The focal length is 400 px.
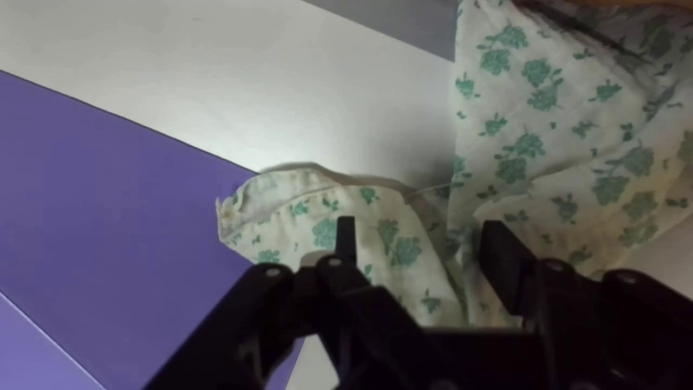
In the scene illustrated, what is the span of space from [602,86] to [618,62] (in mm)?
19

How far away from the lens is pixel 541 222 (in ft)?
0.594

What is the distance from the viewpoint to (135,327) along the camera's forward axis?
25.4 centimetres

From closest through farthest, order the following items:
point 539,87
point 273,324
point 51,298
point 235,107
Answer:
point 273,324, point 539,87, point 235,107, point 51,298

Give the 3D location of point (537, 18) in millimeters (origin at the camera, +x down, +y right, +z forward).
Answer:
(-87, 92, 194)

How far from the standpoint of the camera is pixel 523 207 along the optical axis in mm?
183

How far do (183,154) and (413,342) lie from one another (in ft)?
0.610

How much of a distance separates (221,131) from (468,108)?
0.132 metres

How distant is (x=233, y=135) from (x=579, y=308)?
0.182m

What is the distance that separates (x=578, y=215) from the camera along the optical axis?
18.2cm

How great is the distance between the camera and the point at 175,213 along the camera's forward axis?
23.3cm

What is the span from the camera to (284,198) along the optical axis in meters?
0.207

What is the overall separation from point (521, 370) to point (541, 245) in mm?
109

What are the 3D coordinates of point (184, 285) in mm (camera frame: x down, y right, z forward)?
(54, -101, 244)

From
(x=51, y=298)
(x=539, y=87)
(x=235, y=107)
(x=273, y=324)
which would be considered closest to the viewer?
(x=273, y=324)

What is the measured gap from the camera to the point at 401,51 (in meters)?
0.203

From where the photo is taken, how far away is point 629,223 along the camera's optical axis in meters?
0.193

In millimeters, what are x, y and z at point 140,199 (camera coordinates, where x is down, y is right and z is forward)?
(1, -122, 233)

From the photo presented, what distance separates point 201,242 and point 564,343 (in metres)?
0.203

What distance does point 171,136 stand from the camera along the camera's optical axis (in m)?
0.223

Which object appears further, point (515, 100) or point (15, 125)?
point (15, 125)

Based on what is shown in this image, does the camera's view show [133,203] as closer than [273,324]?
No
